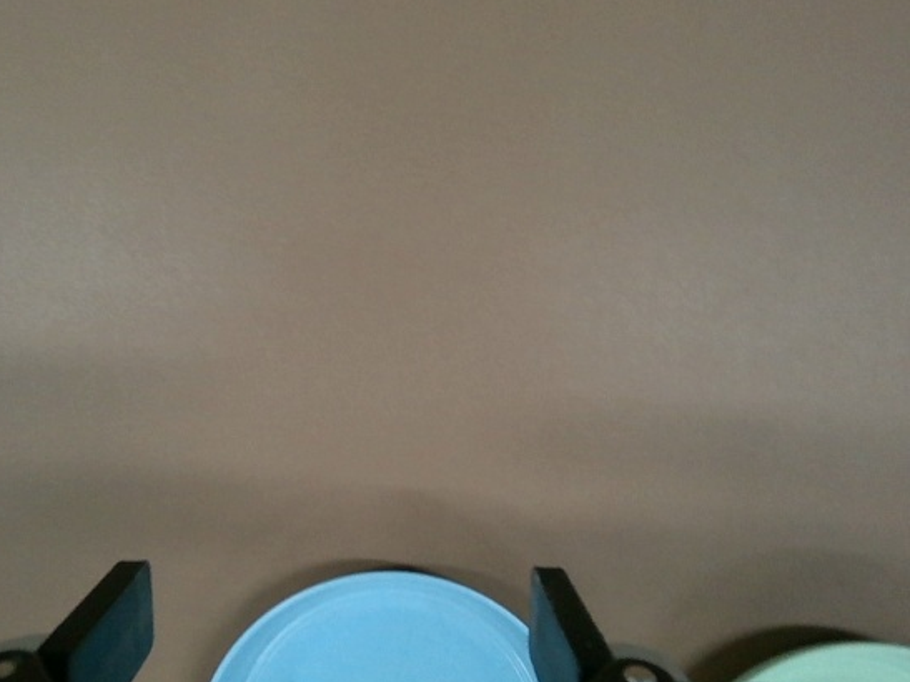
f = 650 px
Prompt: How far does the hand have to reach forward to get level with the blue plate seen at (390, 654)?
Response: 0.168 meters

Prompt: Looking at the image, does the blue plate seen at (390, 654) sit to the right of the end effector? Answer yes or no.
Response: yes

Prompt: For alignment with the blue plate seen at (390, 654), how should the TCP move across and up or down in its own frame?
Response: right by 0.014 meters; down by 0.113 meters

